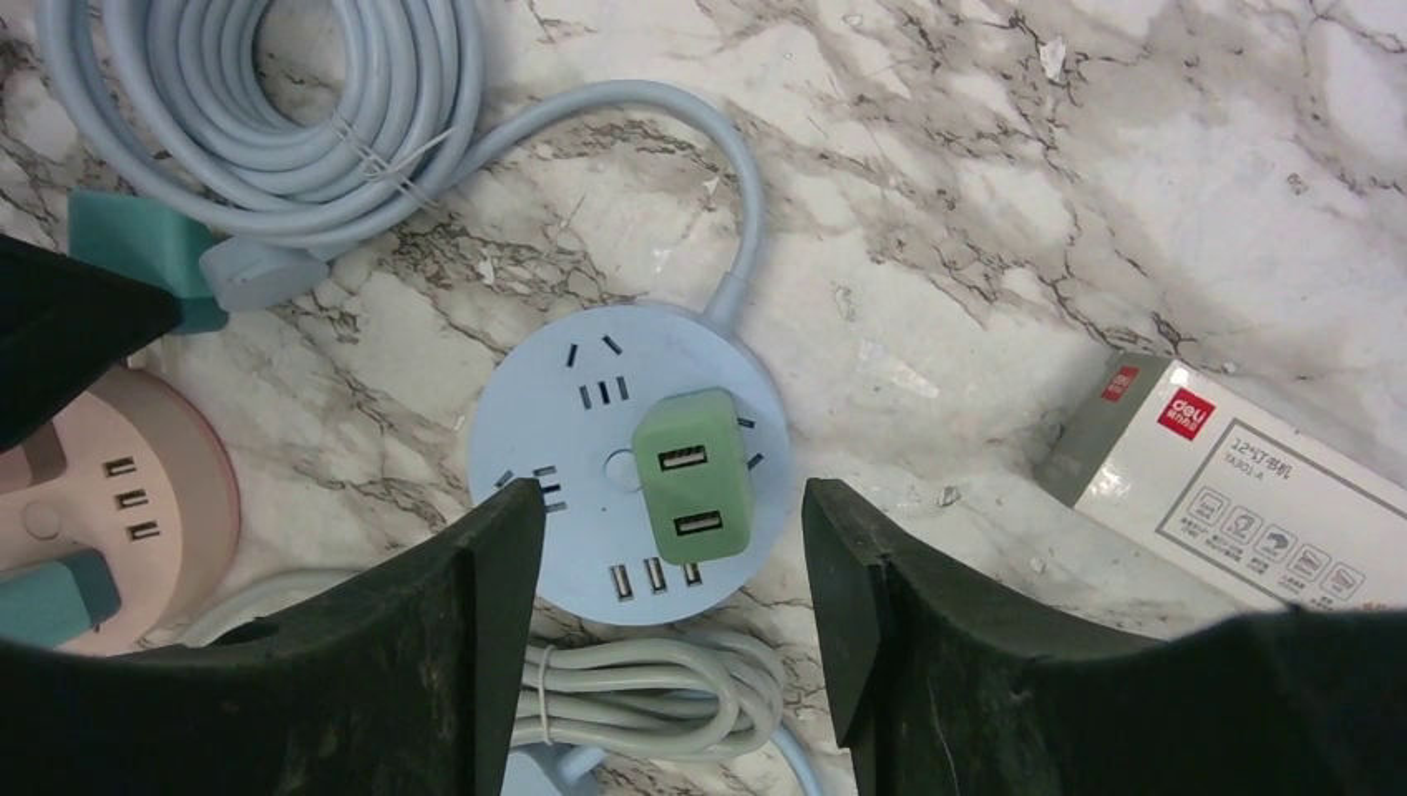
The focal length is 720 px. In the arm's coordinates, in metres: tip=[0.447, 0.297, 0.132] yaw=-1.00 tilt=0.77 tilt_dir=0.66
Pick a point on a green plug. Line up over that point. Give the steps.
Green plug: pixel (691, 456)
Where the gripper would land: (693, 457)
Offset right in the image ≈ -0.001 m
Offset up in the image ≈ -0.001 m
Image right, in the arm's axes = (cos(yaw), sin(yaw)) = (cos(-1.00), sin(-1.00)) = (0.540, -0.841)
Image up, in the arm's axes = (-sin(yaw), cos(yaw)) = (0.841, 0.540)
Move = offset right × image right + offset up × image up = -0.001 × (0.540, -0.841) + (-0.001) × (0.841, 0.540) = (-0.001, 0.000) m
Target = tip + move = (0.447, 0.297) + (-0.001, 0.000) = (0.446, 0.297) m
Distance to move = √((-0.001)² + 0.000²) = 0.001 m
Lined up before the move (within 0.02 m)? 0.001 < 0.02, so yes
